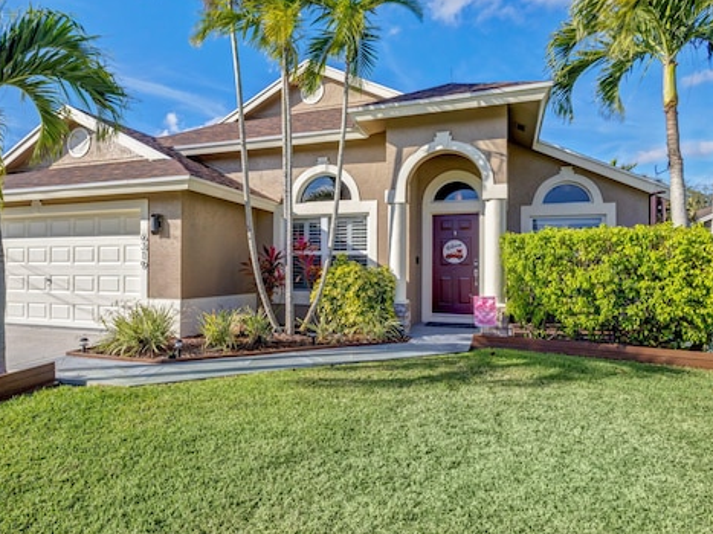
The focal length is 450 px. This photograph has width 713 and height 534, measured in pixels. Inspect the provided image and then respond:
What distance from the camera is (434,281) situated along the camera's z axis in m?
11.6

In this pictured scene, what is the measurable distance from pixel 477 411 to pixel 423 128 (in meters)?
6.72

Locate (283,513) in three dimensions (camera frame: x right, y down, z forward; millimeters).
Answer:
(-506, 1663, 3105)

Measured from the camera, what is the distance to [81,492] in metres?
3.28

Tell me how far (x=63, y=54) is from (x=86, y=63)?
0.83 feet

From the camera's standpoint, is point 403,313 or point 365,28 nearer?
point 365,28

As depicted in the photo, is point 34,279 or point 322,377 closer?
point 322,377

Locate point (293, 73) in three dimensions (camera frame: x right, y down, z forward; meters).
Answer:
(-1.25, -3.82, 8.63)

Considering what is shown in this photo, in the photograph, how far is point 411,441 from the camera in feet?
13.9

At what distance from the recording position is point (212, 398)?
533 cm

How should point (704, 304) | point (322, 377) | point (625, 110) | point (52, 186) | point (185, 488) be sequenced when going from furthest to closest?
point (625, 110), point (52, 186), point (704, 304), point (322, 377), point (185, 488)

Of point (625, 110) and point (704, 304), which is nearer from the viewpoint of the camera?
point (704, 304)

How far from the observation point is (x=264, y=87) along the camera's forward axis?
1385 cm

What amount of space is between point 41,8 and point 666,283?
9681 millimetres

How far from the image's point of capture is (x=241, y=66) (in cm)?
880

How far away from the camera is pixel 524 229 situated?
1138 centimetres

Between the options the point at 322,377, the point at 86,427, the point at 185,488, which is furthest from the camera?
the point at 322,377

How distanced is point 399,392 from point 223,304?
19.3 ft

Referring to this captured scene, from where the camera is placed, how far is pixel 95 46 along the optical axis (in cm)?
531

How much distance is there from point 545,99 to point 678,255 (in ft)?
12.1

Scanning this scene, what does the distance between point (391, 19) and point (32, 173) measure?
1003 centimetres

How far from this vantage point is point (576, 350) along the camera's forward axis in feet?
26.2

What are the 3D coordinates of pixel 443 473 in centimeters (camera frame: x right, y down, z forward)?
(67, 162, 370)
